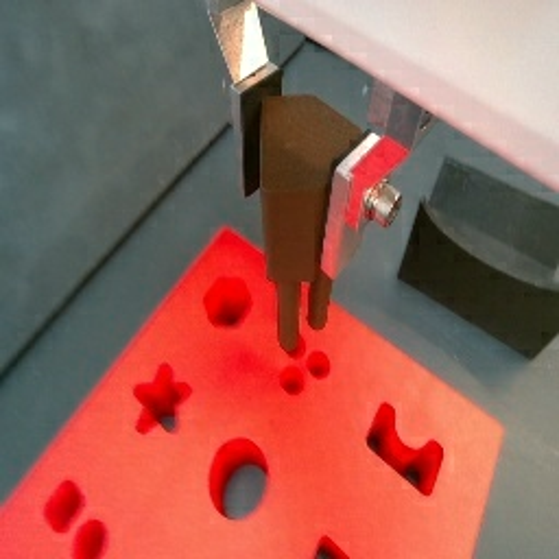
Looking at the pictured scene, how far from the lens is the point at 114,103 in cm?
34.9

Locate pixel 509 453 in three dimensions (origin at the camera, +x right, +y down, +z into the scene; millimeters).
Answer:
(172, 93, 245)

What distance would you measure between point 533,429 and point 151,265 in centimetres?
34.2

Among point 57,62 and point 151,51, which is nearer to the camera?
point 57,62

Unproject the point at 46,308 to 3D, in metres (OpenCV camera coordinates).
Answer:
(-0.208, 0.019, 0.312)

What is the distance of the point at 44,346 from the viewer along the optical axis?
0.307m

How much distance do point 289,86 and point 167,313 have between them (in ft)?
1.056

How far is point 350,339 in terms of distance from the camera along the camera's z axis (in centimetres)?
23.9

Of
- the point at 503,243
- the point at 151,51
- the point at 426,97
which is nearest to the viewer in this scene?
the point at 426,97

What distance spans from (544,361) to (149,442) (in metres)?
0.306

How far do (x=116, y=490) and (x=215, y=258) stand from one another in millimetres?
138

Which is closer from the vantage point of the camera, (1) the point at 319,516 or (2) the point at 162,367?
(1) the point at 319,516

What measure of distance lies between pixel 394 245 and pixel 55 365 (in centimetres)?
32.3

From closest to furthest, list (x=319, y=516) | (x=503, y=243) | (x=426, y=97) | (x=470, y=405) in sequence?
(x=426, y=97) < (x=319, y=516) < (x=470, y=405) < (x=503, y=243)

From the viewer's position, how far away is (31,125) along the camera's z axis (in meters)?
0.306

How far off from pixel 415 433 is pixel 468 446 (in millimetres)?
30

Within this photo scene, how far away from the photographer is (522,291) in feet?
0.811

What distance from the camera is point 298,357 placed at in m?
0.240

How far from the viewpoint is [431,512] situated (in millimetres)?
189

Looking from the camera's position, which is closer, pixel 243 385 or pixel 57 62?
pixel 243 385

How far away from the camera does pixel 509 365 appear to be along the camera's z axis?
10.83 inches

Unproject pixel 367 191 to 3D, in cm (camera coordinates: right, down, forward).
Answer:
(2.9, -2.1, 10.5)

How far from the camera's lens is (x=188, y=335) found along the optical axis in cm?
24.7
